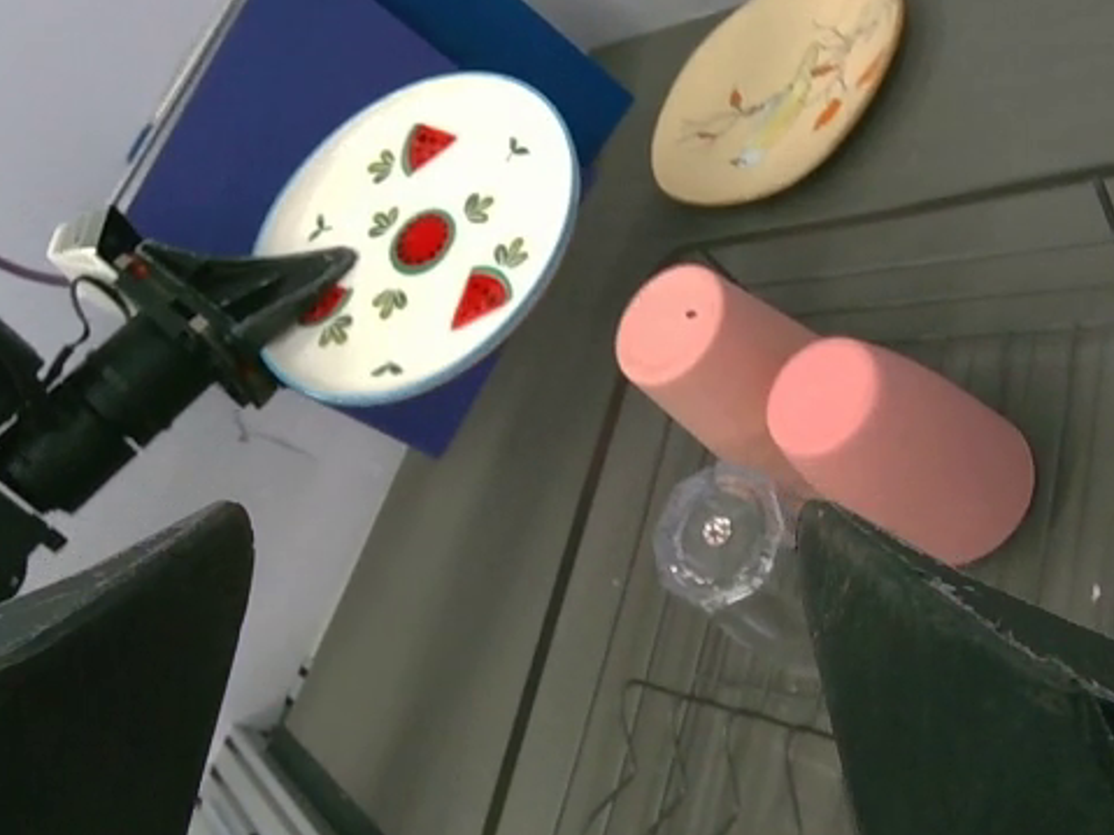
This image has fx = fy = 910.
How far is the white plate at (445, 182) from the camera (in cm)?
48.1
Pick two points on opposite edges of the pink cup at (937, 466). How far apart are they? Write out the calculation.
Actual size: about 12.4 cm
Edges: (778, 379), (1025, 514)
Size in the image = sqrt((1025 - 778)^2 + (514 - 379)^2) = 281 px
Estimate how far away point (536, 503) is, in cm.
67.1
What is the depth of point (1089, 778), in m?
0.071
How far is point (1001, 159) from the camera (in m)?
0.504
